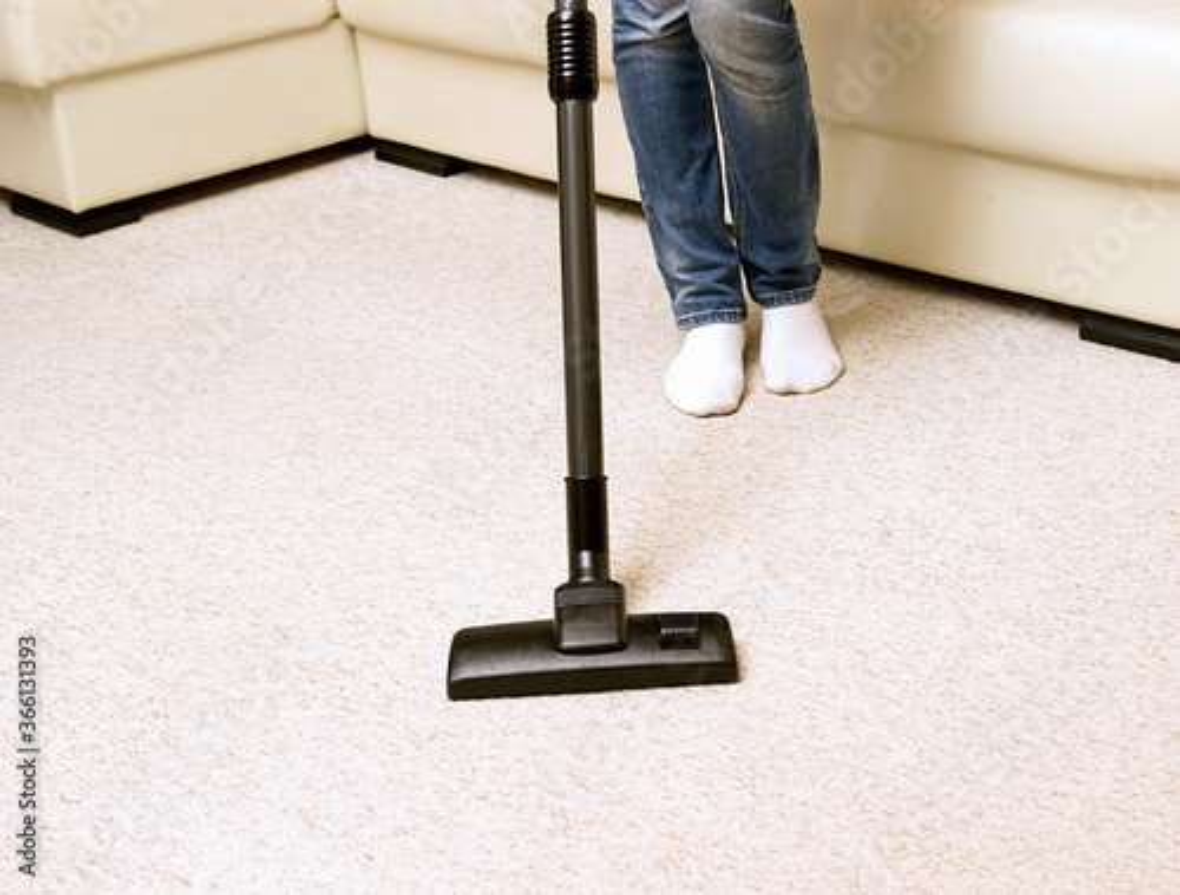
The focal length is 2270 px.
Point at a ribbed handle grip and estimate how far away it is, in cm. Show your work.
Pixel: (572, 55)
Endpoints: (572, 10), (574, 98)
Apparent span = √((574 - 572)² + (98 - 10)²) = 88 px
Actual span ≈ 8.1 cm
Distance = focal length × actual span / apparent span = 2270 × 8.1 / 88 = 208.9 cm
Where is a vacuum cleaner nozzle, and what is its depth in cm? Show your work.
Pixel: (591, 669)
Endpoints: (449, 669), (735, 650)
Apparent span = √((735 - 449)² + (669 - 650)²) = 287 px
Actual span ≈ 27.2 cm
Distance = focal length × actual span / apparent span = 2270 × 27.2 / 287 = 215.1 cm
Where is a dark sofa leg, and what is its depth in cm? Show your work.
Pixel: (76, 218)
Endpoints: (12, 211), (138, 218)
Apparent span = √((138 - 12)² + (218 - 211)²) = 126 px
Actual span ≈ 18.2 cm
Distance = focal length × actual span / apparent span = 2270 × 18.2 / 126 = 327.9 cm
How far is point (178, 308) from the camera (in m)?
2.997
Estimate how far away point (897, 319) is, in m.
2.845
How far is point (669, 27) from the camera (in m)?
2.513
